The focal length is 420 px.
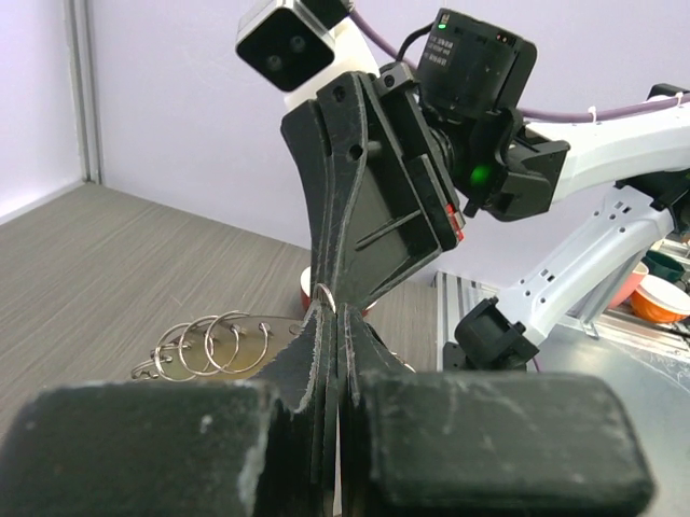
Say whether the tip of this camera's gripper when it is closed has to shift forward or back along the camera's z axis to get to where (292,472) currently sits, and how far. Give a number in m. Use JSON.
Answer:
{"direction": "back", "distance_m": 0.098}

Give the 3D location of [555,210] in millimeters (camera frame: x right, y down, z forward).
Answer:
(369, -88, 739)

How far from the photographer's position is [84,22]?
699 mm

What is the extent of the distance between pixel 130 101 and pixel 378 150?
729mm

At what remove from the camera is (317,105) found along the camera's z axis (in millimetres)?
216

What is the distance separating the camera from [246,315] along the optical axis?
23.58 inches

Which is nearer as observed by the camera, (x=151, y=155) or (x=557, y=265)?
(x=557, y=265)

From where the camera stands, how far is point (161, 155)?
80.7 centimetres

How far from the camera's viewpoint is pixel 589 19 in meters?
0.579

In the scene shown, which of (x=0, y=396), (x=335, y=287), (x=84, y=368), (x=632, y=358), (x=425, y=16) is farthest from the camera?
(x=632, y=358)

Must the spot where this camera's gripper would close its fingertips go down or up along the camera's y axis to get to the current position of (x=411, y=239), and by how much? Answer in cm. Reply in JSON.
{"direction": "up", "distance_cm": 2.9}

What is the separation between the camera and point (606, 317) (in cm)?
84.1

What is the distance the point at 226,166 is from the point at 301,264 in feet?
0.779

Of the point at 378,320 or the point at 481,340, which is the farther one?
the point at 378,320

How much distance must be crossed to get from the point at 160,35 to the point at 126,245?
355mm

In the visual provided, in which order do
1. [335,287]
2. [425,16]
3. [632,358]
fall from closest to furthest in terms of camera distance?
[335,287], [425,16], [632,358]

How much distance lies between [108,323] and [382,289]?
480mm

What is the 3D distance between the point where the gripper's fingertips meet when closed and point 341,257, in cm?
3.0

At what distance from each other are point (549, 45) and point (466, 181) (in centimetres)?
43.4

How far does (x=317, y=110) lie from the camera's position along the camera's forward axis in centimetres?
21.4

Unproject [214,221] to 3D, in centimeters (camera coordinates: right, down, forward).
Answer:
(-24.9, -7.4, 79.9)

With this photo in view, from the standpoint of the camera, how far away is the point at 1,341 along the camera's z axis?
47.8cm

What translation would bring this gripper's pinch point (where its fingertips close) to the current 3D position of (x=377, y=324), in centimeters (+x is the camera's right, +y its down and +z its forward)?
(5.3, 8.1, 51.1)

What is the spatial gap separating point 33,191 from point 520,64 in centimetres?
79.9

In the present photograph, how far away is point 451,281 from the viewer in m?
0.818

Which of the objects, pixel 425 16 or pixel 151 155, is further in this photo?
pixel 151 155

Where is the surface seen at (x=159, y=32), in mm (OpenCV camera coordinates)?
(-311, -379, 696)
